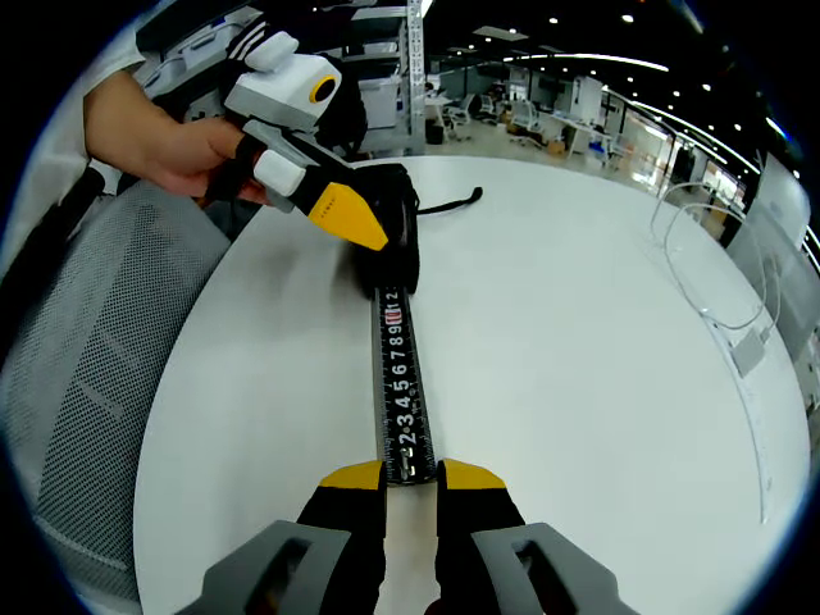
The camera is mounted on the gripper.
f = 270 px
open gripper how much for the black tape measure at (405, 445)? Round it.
1 inch
